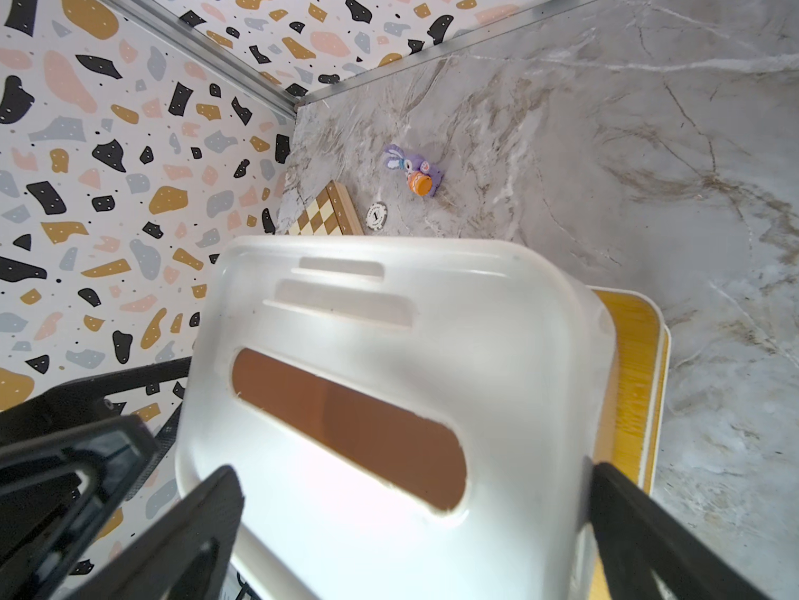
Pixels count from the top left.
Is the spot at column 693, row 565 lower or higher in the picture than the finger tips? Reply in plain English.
In the picture, the spot at column 693, row 565 appears lower than the finger tips.

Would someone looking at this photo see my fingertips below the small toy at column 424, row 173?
Yes.

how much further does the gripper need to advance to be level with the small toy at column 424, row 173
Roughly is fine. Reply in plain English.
39 centimeters ahead.

